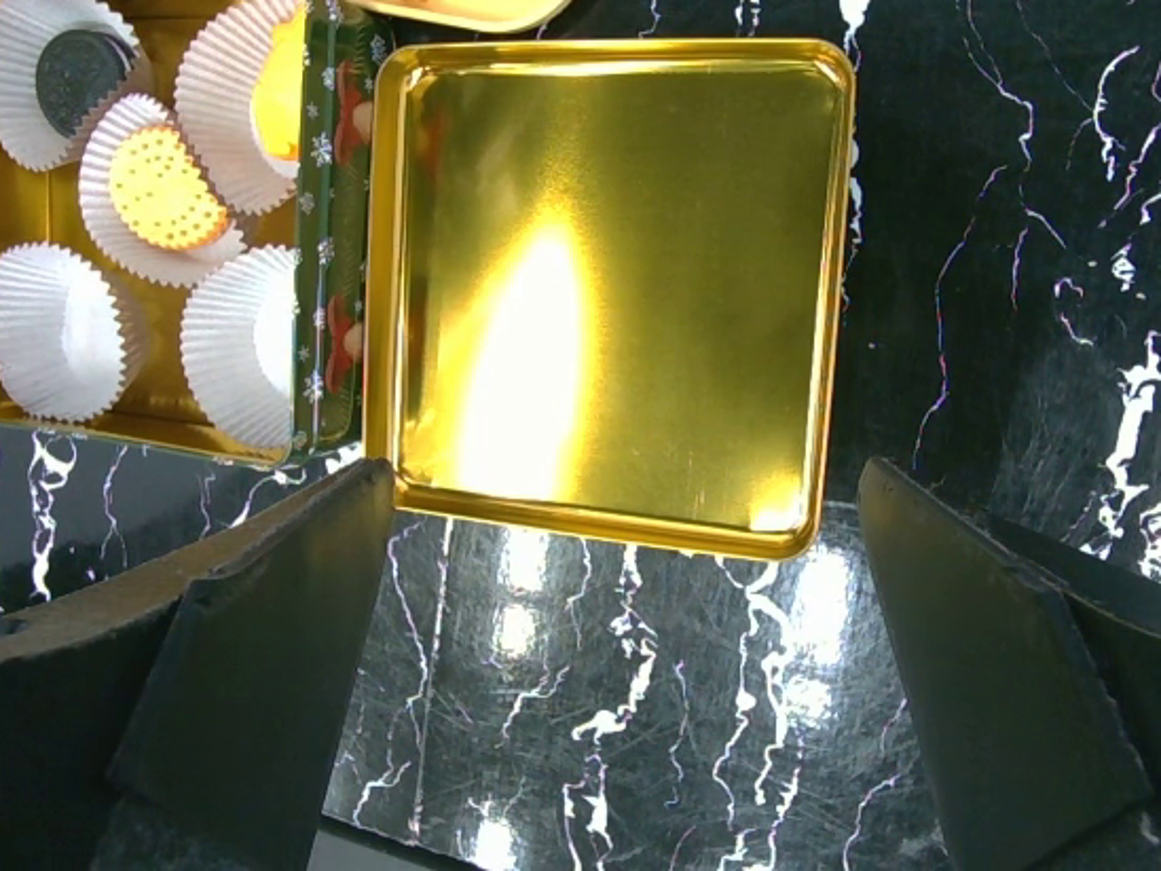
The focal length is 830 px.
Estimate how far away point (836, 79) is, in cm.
27.3
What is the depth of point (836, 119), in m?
0.276
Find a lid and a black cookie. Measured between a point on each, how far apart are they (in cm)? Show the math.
Lid: pixel (603, 299), depth ≈ 30.5 cm
Black cookie: pixel (85, 62), depth ≈ 33.4 cm
Gap in the image plane ≈ 23.5 cm
Depth gap = 33.4 − 30.5 = 2.9 cm
Straight-line distance = √(gap in the image plane² + depth gap²) = √(23.5² + 2.9²) = 23.7 cm
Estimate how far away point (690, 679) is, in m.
0.312
